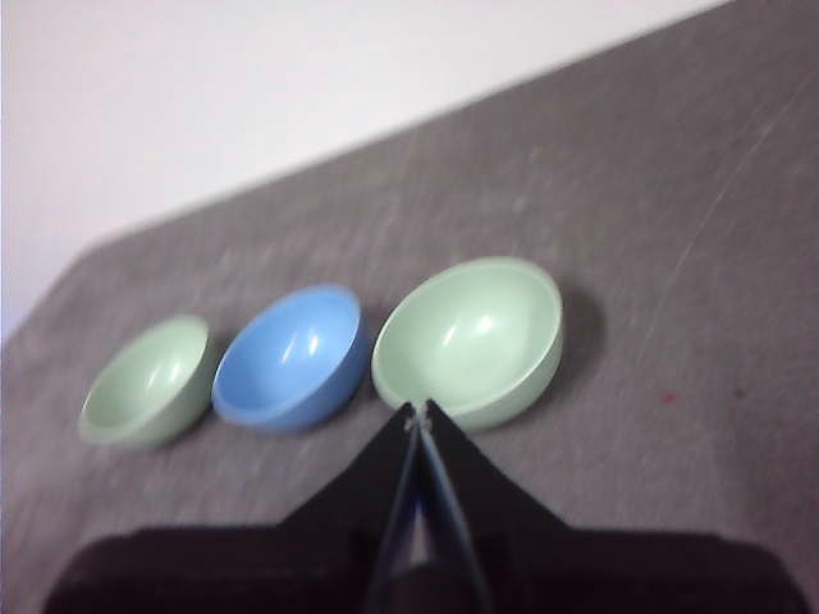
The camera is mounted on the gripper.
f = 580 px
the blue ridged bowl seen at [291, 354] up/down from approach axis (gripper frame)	down: 16 cm
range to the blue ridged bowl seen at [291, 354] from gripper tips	42 cm
